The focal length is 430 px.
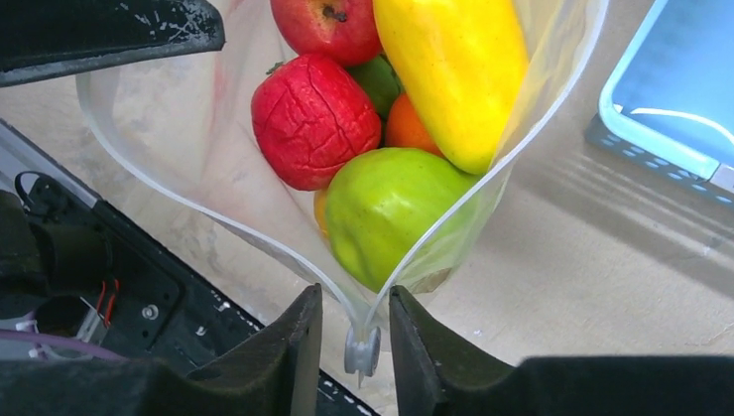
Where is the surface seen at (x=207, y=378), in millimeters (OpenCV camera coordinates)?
(-27, 29, 73)

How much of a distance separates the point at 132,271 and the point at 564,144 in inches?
14.72

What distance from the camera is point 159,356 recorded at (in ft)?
1.223

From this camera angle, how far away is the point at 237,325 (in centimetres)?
36.1

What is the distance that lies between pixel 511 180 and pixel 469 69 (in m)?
0.158

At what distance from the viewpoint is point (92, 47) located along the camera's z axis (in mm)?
126

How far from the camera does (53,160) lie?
429mm

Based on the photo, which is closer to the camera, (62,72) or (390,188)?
(62,72)

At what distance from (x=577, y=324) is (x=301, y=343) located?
0.262 m

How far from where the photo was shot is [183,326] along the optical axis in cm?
37.2

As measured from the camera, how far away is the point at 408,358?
94 millimetres

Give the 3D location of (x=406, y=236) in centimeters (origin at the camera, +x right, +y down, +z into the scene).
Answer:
(1.6, 1.2, 17.6)

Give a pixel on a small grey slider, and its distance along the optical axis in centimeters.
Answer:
(362, 353), 14.7 centimeters

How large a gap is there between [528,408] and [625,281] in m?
0.305

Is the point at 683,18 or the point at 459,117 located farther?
the point at 683,18

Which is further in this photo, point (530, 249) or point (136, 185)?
point (136, 185)

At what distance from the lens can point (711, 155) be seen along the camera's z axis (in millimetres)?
282

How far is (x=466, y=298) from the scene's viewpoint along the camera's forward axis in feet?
1.038
